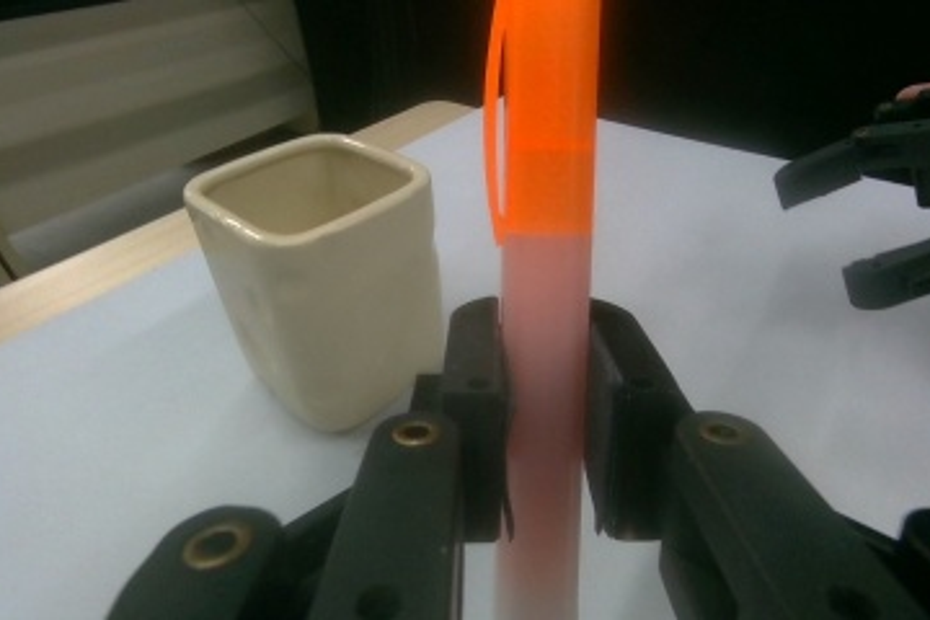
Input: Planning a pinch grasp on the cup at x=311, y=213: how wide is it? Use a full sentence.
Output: Side to side, the width of the cup at x=311, y=213 is about 93 mm.
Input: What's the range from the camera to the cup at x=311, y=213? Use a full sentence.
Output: The distance from the camera to the cup at x=311, y=213 is 275 mm.
